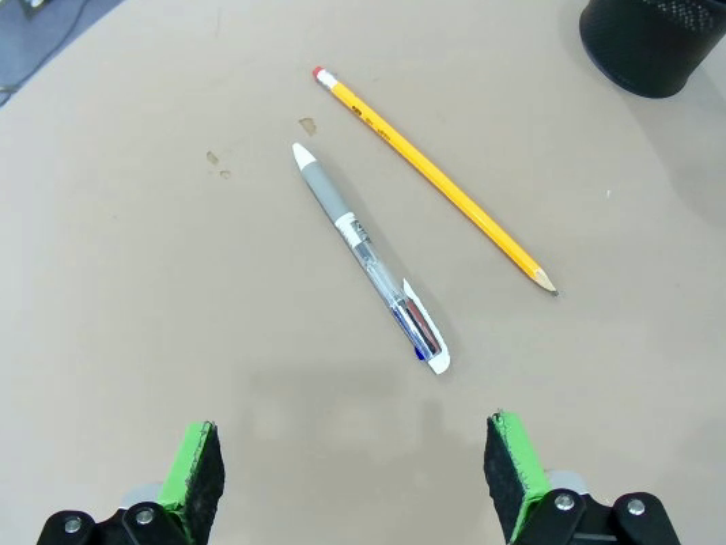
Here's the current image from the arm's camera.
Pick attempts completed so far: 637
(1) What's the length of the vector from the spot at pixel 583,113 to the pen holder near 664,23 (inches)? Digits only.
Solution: 3.0
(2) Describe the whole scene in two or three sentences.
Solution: A yellow pencil with a red eraser and a white and grey pen with a clear barrel lie on a pale beige surface. Part of a black mesh container shows in the top right corner. Two green and black gripper fingers reach in from the bottom edge.
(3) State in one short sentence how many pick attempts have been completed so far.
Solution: 637 pick attempts have been completed so far.
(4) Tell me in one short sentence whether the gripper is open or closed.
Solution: The gripper is open.
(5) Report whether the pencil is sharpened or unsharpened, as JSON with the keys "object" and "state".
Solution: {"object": "pencil", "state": "sharpened"}
